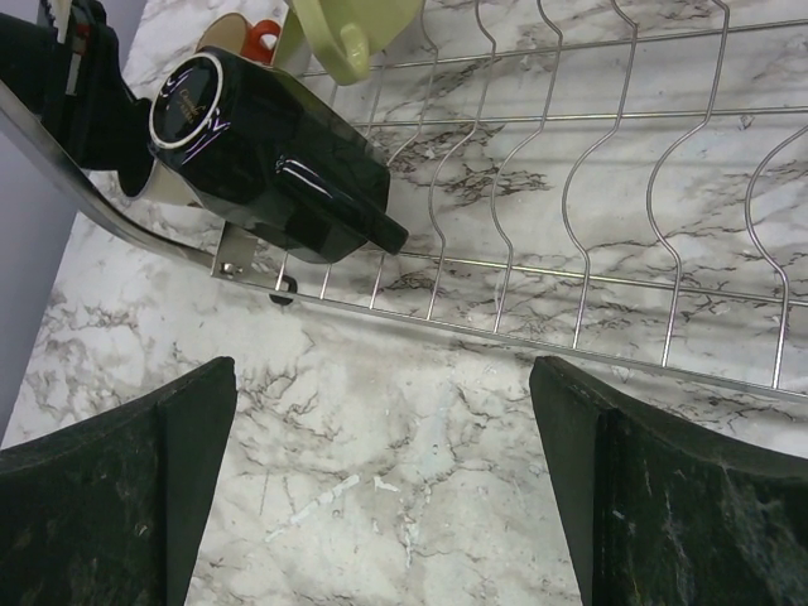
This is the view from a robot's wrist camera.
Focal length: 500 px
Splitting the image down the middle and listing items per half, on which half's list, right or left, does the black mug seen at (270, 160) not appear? Right
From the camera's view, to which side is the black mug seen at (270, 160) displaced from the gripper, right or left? Left
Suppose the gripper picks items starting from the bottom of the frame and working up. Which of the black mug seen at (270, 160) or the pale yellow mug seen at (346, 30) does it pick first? The black mug
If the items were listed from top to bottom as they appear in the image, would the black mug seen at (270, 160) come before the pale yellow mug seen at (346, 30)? No
